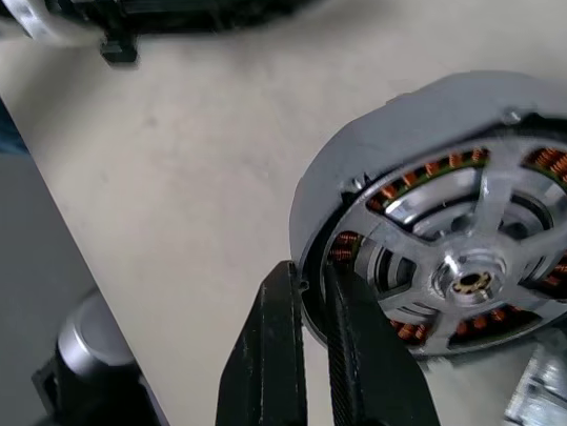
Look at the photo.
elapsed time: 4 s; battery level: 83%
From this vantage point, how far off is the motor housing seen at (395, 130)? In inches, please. 3.3
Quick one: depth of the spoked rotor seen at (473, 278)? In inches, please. 3.8
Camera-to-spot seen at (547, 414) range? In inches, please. 4.9
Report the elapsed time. 4 s
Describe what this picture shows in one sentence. Two dark gripper fingers are at the edge of a round grey motor-like part with metal spokes and copper windings, resting on a pale tabletop.
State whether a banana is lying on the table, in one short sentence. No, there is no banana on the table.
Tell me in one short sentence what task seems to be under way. The gripper seems to be grasping or working on the rim of a round metal part.
